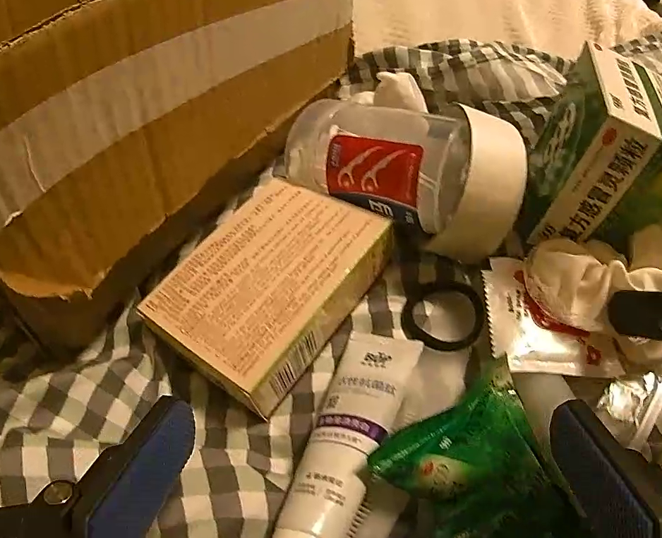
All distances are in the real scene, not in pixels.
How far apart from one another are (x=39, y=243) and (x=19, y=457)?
7.4cm

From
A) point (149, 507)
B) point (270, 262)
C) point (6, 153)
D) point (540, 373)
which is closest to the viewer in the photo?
point (149, 507)

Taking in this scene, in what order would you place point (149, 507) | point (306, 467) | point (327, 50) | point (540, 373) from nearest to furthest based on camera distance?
point (149, 507)
point (306, 467)
point (540, 373)
point (327, 50)

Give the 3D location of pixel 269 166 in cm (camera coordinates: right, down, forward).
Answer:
(-4.0, -6.5, 27.1)

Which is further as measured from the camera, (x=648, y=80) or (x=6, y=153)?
(x=648, y=80)

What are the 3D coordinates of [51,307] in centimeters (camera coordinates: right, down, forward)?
(-10.9, 1.4, 14.4)

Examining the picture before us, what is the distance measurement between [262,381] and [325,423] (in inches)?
1.08

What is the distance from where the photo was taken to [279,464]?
6.23 inches

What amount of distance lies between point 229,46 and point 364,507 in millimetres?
193

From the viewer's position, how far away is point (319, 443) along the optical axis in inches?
5.53

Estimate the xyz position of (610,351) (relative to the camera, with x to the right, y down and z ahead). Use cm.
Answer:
(12.1, 3.6, 15.9)

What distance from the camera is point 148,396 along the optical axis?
0.171m

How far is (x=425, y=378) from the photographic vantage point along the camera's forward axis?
0.178 metres

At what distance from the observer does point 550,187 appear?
0.612ft

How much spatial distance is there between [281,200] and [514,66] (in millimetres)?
199

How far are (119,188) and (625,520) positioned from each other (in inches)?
7.38

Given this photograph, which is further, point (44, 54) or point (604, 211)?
point (604, 211)

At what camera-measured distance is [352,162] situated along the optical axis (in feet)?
0.660

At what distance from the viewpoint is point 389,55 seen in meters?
0.300

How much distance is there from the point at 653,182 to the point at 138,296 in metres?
0.249

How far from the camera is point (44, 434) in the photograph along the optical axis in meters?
0.123

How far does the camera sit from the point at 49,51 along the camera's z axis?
0.099 meters

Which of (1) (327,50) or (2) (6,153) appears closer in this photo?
(2) (6,153)
